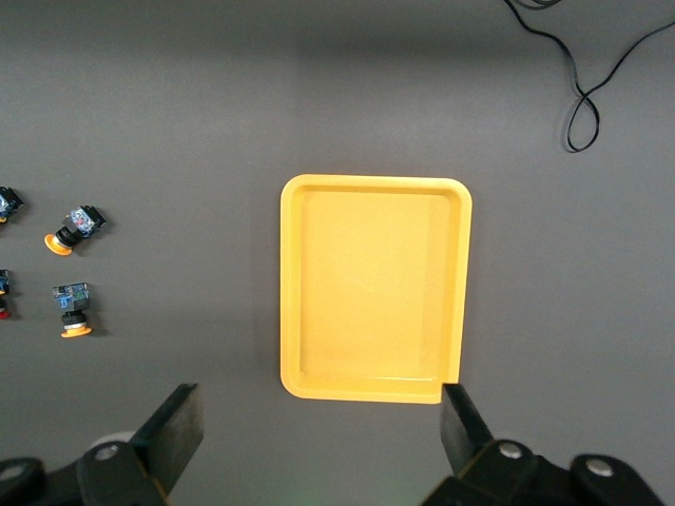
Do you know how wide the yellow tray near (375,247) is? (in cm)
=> 26.5 cm or so.
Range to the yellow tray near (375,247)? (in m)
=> That's 0.607 m.
